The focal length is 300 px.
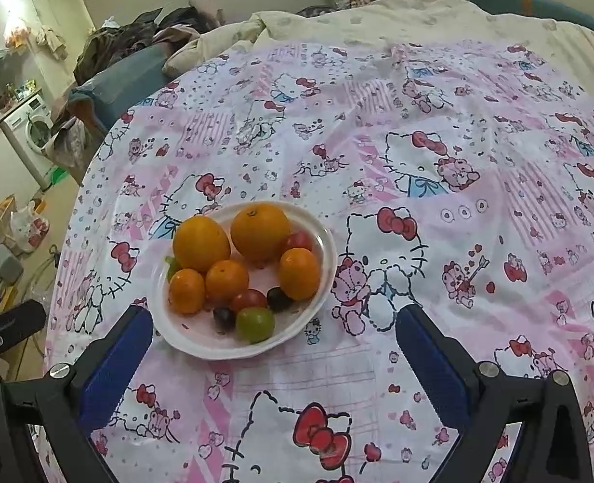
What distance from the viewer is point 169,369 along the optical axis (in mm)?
243

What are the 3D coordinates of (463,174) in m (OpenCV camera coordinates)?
(0.200, -0.076, 0.309)

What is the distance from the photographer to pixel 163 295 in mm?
286

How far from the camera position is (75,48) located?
1.95m

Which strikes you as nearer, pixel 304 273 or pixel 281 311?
pixel 304 273

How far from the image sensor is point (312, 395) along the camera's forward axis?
20.9 centimetres

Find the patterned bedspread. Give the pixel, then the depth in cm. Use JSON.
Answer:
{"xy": [454, 144], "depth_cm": 35.0}

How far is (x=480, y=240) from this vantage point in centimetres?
25.8

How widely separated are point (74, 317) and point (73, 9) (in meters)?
3.76

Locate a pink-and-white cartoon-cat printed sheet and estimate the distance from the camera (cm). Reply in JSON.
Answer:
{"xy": [454, 240], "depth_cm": 26.9}

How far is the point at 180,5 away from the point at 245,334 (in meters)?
1.63

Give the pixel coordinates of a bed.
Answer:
[526, 28]

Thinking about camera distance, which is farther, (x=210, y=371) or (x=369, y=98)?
(x=369, y=98)

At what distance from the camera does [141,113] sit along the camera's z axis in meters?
0.50

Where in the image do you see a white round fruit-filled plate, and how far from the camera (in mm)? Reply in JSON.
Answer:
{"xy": [208, 344], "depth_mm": 247}

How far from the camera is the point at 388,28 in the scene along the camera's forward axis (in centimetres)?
83.2

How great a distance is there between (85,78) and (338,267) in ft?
3.29

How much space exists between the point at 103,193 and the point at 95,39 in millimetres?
629

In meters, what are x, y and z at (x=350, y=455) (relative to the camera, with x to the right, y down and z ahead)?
(0.039, 0.145, 0.162)

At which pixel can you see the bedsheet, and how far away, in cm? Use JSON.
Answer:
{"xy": [454, 120], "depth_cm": 37.5}

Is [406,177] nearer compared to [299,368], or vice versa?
[299,368]

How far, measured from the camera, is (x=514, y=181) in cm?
27.5
